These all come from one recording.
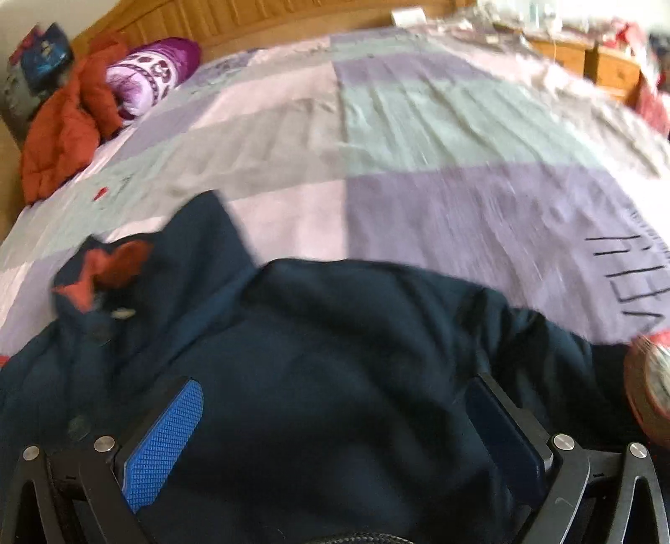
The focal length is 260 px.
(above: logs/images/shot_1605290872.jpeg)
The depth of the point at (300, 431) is 4 inches.
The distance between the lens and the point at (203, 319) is 6 inches.
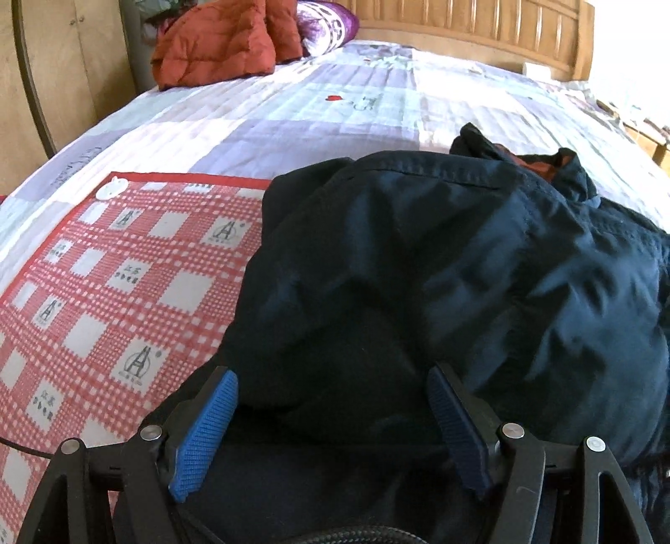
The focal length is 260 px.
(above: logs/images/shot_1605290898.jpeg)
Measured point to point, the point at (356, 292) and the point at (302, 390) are 2 inches apart.
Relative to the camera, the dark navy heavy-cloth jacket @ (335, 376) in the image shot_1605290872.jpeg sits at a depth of 5 inches.
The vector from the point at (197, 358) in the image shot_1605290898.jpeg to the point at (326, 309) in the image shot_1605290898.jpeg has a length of 4 inches.
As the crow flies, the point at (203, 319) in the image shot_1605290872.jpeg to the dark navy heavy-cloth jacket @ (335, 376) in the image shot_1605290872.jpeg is 4 inches.
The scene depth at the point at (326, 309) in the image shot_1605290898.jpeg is 5 inches.
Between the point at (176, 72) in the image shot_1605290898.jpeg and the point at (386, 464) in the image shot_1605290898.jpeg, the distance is 41 inches.
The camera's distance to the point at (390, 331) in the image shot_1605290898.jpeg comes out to 5 inches.
